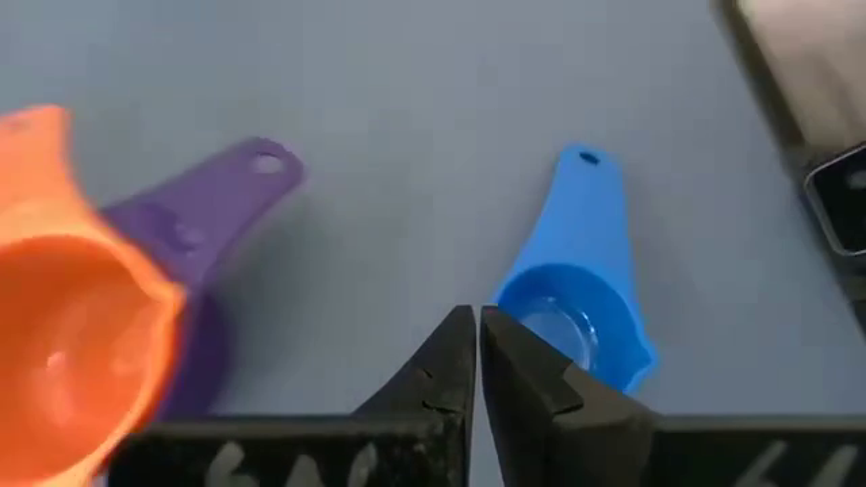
* **jaw tip to the purple cup at pixel (206, 195) distance (centimetres):** 13.6
* **lateral correction for the orange cup at pixel (91, 303):** left
* **the orange cup at pixel (91, 303) forward distance from tips along the gripper's axis (centimetres):** 4.9
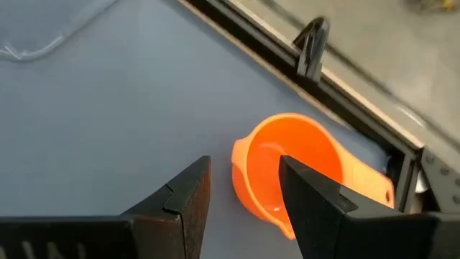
* **jaw tip to the orange cup distance (centimetres):** 12.2
